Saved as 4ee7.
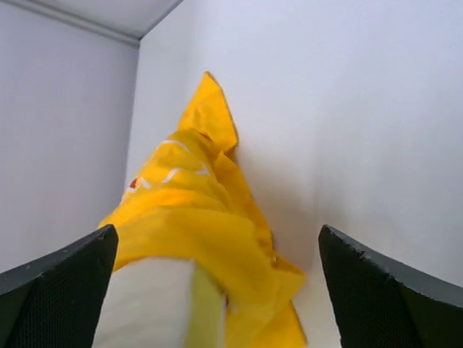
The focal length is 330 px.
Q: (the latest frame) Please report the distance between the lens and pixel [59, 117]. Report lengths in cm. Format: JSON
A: {"value_cm": 78.4}
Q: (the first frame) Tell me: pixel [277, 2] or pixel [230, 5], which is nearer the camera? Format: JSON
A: {"value": "pixel [277, 2]"}
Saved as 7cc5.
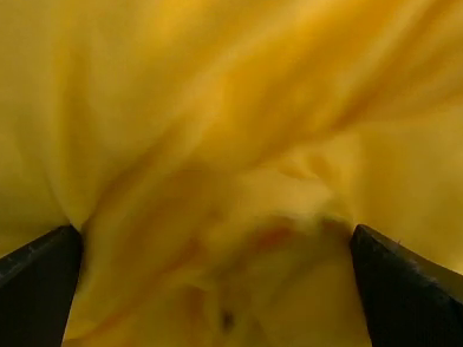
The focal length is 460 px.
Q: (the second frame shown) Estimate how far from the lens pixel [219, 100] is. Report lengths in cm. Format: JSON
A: {"value_cm": 13.3}
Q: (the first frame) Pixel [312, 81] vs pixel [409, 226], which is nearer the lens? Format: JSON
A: {"value": "pixel [409, 226]"}
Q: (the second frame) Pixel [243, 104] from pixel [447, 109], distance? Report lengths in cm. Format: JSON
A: {"value_cm": 6.2}
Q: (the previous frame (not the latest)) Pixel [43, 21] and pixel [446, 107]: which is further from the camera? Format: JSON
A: {"value": "pixel [43, 21]"}
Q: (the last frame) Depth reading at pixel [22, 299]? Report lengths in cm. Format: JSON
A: {"value_cm": 10.4}
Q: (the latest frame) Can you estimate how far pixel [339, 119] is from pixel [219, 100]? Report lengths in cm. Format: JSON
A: {"value_cm": 3.7}
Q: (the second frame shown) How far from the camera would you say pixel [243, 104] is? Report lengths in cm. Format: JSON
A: {"value_cm": 13.6}
